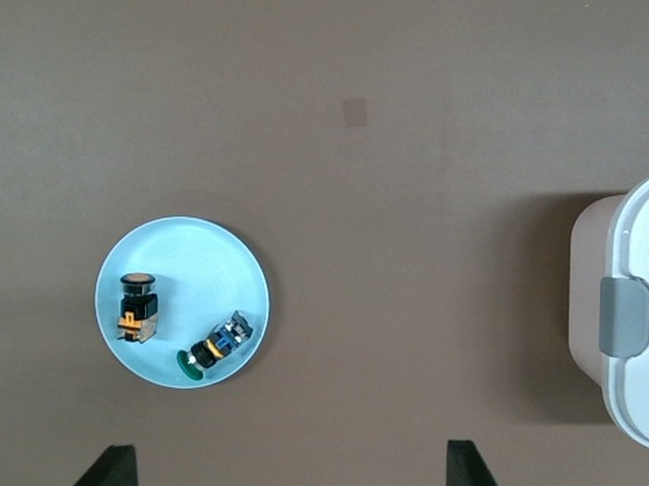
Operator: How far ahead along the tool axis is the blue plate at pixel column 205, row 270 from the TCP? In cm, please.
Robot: 40.4 cm
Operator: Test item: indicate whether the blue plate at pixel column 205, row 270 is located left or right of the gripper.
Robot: left
